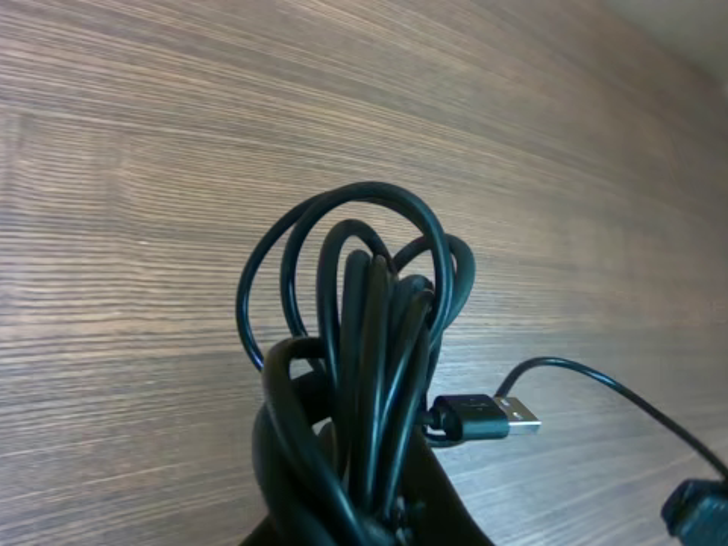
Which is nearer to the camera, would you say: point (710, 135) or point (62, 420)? point (62, 420)
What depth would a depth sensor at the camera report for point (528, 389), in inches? around 13.3 inches
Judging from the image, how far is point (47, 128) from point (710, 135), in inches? around 31.4 inches
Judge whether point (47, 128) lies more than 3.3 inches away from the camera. yes
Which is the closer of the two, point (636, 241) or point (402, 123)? point (402, 123)
